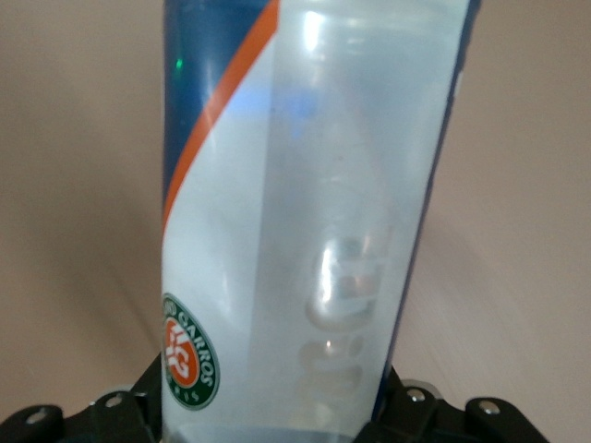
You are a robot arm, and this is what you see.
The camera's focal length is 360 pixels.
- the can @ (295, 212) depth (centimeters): 7.8
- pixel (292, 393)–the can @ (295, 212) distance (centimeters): 4.4
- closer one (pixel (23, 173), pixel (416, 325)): pixel (416, 325)
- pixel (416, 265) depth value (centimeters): 22.2
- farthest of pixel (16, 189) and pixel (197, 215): pixel (16, 189)
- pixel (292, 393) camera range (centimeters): 8.5
